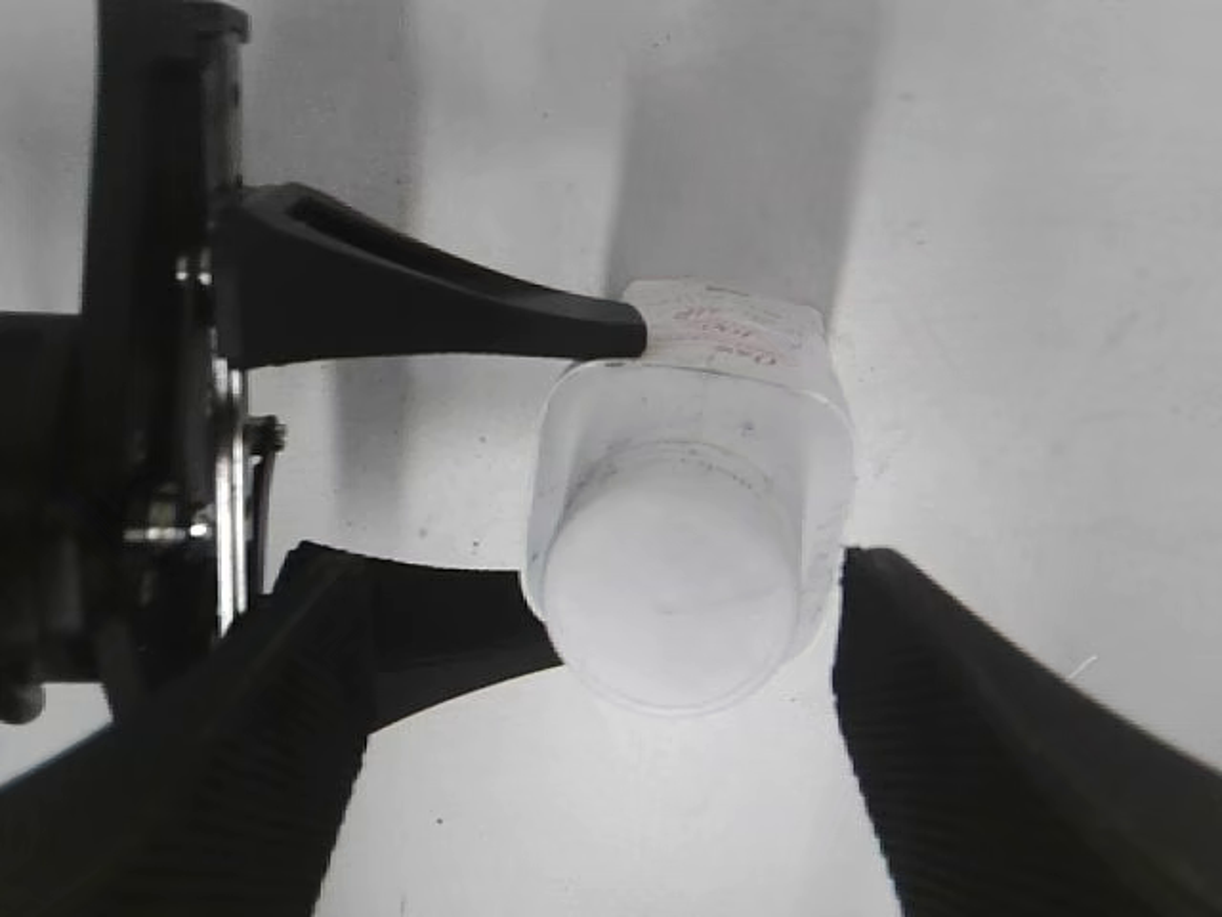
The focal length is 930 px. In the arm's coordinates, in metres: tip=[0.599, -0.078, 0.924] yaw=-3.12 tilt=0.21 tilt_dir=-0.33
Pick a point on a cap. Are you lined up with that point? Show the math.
Cap: pixel (667, 564)
Spot straight below the gripper: (623, 569)
Gap right in the image ≈ 0.007 m
Gap up in the image ≈ 0.001 m
Image right, in the arm's axes = (cos(yaw), sin(yaw)) = (cos(-3.12), sin(-3.12)) = (-1.000, -0.022)
Image up, in the arm's axes = (-sin(yaw), cos(yaw)) = (0.022, -1.000)
Move = gap right × image right + gap up × image up = 0.007 × (-1.000, -0.022) + 0.001 × (0.022, -1.000) = (-0.007, -0.001) m
New position = tip + move = (0.599, -0.078) + (-0.007, -0.001) = (0.592, -0.079) m
Length of the move = √((-0.007)² + (-0.001)²) = 0.007 m
Lined up (within 0.02 m)? 0.007 < 0.02, so yes
